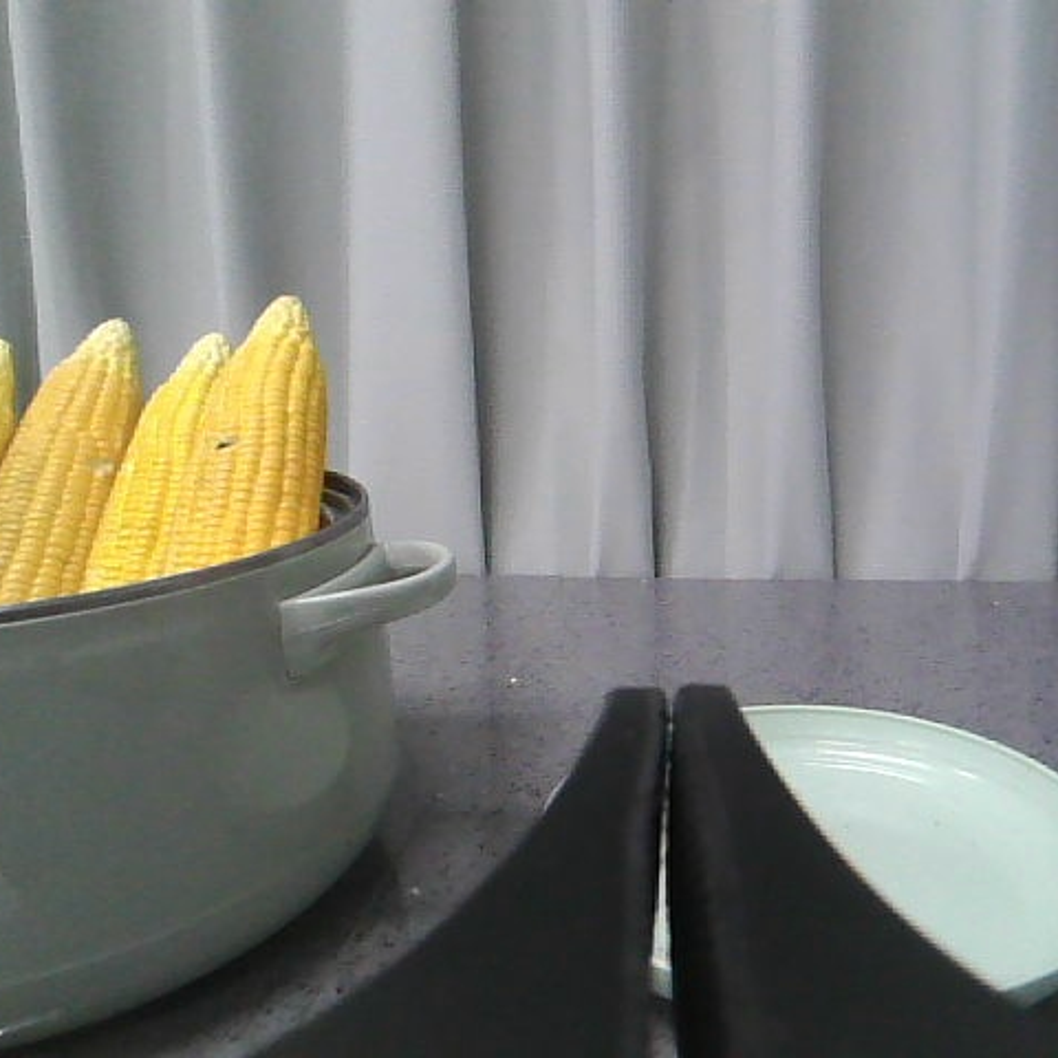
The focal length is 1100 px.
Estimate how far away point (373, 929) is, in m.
0.366
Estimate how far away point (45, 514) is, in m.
0.411
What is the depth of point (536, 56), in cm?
72.2
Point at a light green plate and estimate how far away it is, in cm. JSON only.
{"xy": [984, 847], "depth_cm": 39.0}
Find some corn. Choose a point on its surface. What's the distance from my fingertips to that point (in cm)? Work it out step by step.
Where the fingertips would meet: at (673, 769), depth ≈ 12.0 cm
Corn: at (42, 508), depth ≈ 41.2 cm
Ahead = object depth − fingertip depth = 41.2 − 12.0 = 29.2 cm
Right of the fingertips ≈ -23.4 cm
Down from the fingertips ≈ -2.5 cm
Straight-line distance = √(ahead² + right² + down²) = √(29.2² + (-23.4)² + (-2.5)²) = 37.5 cm
